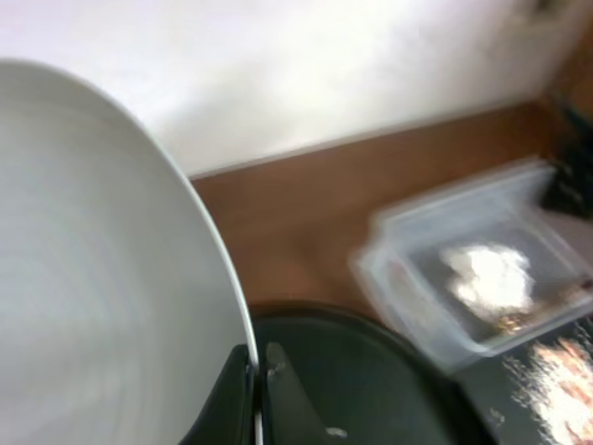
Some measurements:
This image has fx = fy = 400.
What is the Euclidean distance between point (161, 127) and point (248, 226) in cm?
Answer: The distance separating point (161, 127) and point (248, 226) is roughly 18.7 cm.
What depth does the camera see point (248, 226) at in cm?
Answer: The distance between the lens and point (248, 226) is 59.2 cm.
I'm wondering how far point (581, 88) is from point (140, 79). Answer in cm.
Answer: Point (140, 79) and point (581, 88) are 83.3 cm apart.
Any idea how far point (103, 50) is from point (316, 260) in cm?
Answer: Measured point to point, point (103, 50) and point (316, 260) are 37.5 cm apart.
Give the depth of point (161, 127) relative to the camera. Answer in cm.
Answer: Point (161, 127) is at a depth of 53.9 cm.
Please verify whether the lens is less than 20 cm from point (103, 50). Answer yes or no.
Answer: no
